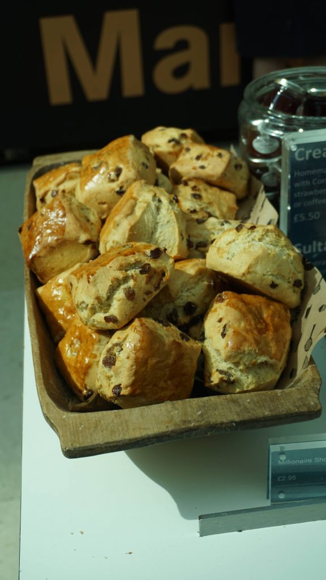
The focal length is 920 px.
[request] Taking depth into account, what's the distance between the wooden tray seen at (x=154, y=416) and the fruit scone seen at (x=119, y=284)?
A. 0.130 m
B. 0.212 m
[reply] A.
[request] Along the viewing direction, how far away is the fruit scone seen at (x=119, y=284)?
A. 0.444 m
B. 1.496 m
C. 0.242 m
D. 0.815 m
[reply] D.
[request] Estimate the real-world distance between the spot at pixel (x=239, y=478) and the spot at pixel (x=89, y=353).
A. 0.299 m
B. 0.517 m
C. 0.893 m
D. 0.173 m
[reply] D.
